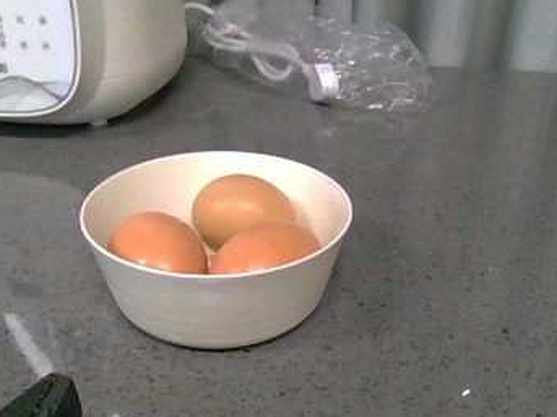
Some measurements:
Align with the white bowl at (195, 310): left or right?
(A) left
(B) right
A
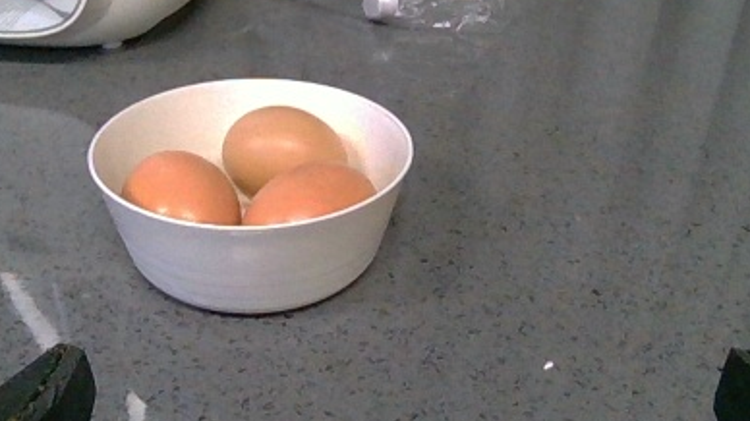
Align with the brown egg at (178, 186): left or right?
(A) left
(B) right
A
